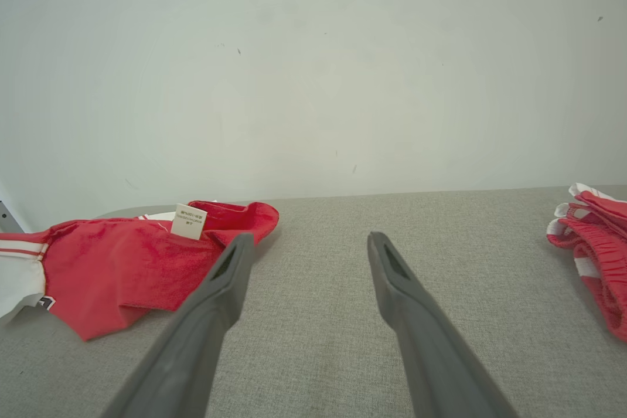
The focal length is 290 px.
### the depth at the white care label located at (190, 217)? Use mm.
267 mm

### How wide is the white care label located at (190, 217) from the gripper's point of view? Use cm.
3 cm

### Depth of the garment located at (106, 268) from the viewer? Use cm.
28 cm

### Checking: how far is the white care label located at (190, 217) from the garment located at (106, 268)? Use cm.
11 cm

